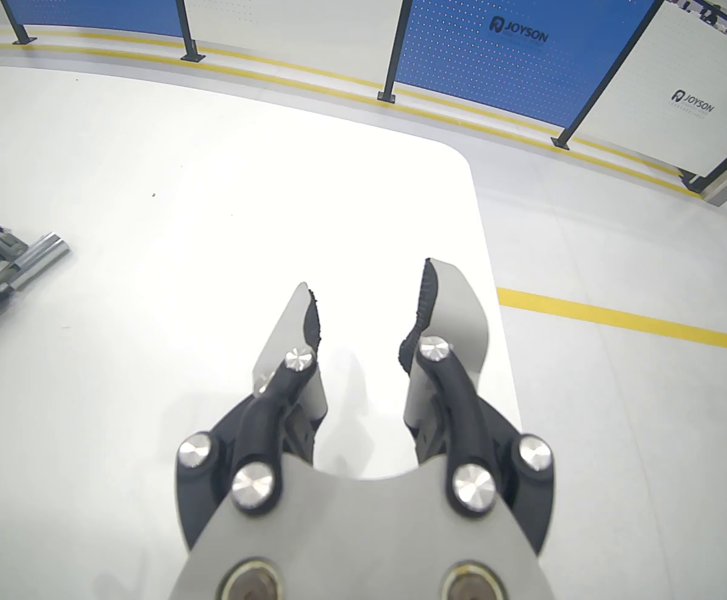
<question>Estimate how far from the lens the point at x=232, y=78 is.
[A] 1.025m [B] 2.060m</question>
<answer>B</answer>
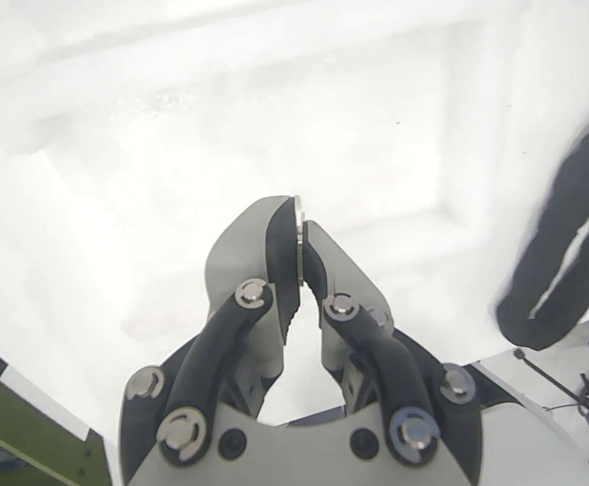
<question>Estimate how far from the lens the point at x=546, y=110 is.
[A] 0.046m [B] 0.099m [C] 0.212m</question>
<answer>C</answer>
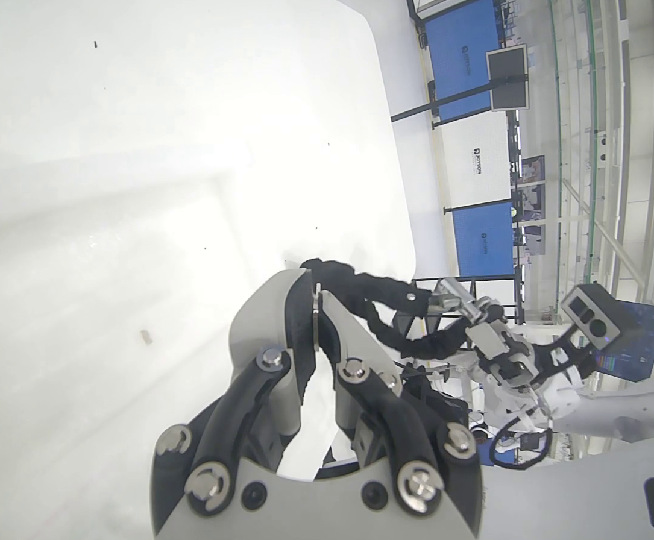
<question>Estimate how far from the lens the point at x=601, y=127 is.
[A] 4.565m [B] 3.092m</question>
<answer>A</answer>
